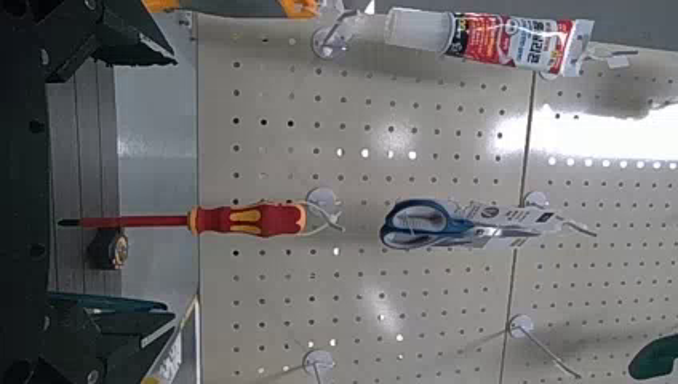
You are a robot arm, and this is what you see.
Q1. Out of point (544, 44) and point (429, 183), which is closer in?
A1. Point (544, 44)

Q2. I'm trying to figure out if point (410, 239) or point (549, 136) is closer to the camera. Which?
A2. Point (410, 239)

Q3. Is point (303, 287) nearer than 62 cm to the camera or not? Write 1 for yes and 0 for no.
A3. 1

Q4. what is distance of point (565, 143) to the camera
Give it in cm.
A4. Around 45.2 cm

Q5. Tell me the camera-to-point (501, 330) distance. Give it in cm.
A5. Around 47.2 cm

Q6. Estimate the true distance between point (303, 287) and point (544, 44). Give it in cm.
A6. Around 35.6 cm

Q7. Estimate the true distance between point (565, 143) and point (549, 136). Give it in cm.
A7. Around 2.7 cm

